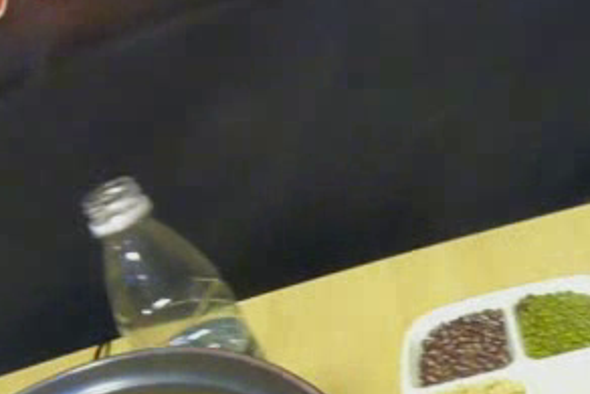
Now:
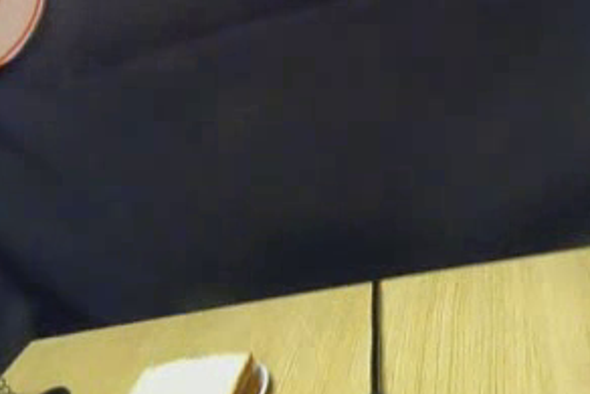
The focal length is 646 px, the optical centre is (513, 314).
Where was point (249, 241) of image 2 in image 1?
[12, 309]
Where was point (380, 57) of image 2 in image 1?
[69, 130]
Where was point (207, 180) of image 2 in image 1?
out of view
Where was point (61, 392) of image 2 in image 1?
out of view
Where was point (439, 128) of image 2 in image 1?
hidden
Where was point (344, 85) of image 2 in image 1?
[45, 161]
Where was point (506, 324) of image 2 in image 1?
hidden
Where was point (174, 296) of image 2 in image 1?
out of view
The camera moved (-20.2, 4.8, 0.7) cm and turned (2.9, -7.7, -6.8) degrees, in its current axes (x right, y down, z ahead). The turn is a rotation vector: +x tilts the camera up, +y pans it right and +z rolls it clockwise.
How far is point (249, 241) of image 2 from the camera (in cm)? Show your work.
Same point in image 1: (12, 309)
Lens distortion: too large to triangulate
Depth ≈ 62.9 cm
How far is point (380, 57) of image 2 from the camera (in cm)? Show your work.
Same point in image 1: (69, 130)
Lens distortion: too large to triangulate
Depth ≈ 52.9 cm
